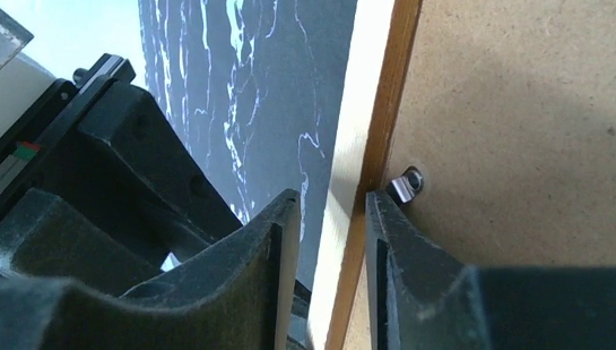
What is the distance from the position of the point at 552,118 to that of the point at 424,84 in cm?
3.8

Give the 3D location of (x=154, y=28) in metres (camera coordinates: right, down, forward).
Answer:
(-0.134, -0.128, 0.435)

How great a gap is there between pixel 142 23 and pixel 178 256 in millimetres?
341

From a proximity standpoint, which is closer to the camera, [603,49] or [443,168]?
[603,49]

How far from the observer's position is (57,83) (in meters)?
0.16

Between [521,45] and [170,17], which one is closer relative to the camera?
[521,45]

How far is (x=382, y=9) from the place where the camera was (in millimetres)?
118

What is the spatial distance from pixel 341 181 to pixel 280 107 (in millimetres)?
87

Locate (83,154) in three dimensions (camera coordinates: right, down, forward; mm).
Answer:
(-69, -7, 159)

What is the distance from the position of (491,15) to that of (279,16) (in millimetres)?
128

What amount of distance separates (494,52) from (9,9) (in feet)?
1.71

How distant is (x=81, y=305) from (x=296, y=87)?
0.18 metres

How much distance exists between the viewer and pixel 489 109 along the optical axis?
10.6 centimetres

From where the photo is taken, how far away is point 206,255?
0.10 metres

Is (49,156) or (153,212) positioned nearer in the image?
(49,156)

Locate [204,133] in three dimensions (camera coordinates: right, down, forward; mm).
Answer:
(-73, -31, 359)

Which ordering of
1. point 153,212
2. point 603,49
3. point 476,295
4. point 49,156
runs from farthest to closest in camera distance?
point 153,212 → point 49,156 → point 603,49 → point 476,295

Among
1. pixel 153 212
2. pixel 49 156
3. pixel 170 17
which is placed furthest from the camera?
pixel 170 17

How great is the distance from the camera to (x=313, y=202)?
221 mm

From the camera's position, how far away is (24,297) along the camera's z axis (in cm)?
3.6

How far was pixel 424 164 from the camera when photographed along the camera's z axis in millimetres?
131

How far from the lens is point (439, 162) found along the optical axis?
0.12 metres

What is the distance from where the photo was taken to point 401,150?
5.46 inches
